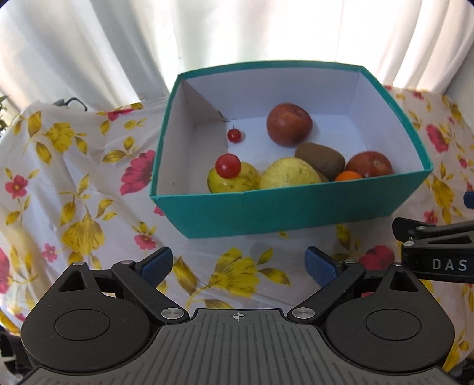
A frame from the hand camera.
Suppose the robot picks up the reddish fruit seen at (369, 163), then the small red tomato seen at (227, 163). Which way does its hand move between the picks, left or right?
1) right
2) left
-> 2
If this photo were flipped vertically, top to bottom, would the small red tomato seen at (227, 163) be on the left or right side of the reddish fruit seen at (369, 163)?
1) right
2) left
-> 2
